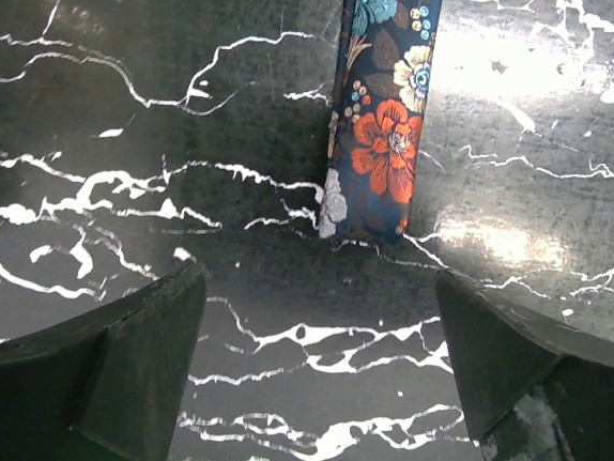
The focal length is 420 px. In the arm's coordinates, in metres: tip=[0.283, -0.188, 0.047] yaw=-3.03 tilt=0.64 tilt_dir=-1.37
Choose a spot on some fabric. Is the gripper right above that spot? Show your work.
Fabric: pixel (392, 3)
Where the gripper would land: (328, 249)
Gap right in the image ≈ 0.022 m
Gap up in the image ≈ 0.093 m
Image right, in the arm's axes = (cos(yaw), sin(yaw)) = (cos(-3.03), sin(-3.03)) = (-0.994, -0.111)
Image up, in the arm's axes = (-sin(yaw), cos(yaw)) = (0.111, -0.994)
Move = gap right × image right + gap up × image up = 0.022 × (-0.994, -0.111) + 0.093 × (0.111, -0.994) = (-0.012, -0.095) m
Target = tip + move = (0.283, -0.188) + (-0.012, -0.095) = (0.271, -0.283) m
Length of the move = √((-0.012)² + (-0.095)²) = 0.096 m
Lined up (within 0.02 m)? 0.096 ≥ 0.02, so no
